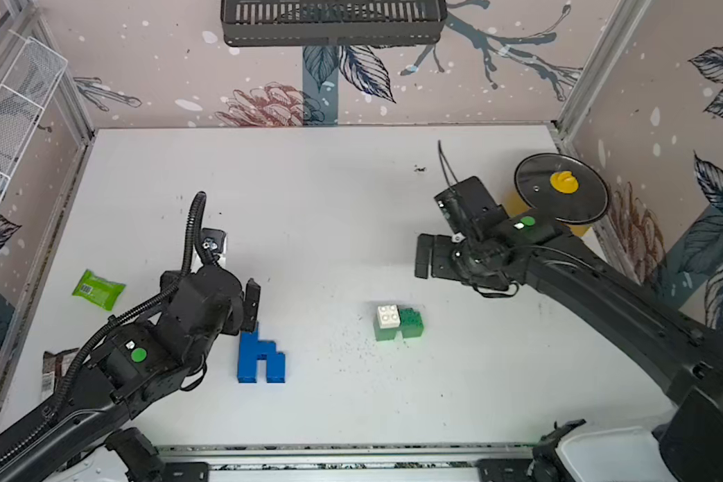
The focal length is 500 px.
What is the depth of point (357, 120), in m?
1.26
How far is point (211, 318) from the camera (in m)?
0.57
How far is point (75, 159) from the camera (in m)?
1.24
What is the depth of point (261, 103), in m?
1.23
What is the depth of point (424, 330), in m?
0.90
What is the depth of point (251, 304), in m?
0.70
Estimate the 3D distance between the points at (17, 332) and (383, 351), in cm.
69.3
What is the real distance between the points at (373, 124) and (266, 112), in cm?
26.9
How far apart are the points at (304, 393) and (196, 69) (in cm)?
72.0
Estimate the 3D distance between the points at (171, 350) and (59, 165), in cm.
78.3
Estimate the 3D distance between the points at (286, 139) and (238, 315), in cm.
72.7
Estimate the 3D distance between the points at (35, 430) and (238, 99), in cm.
86.7
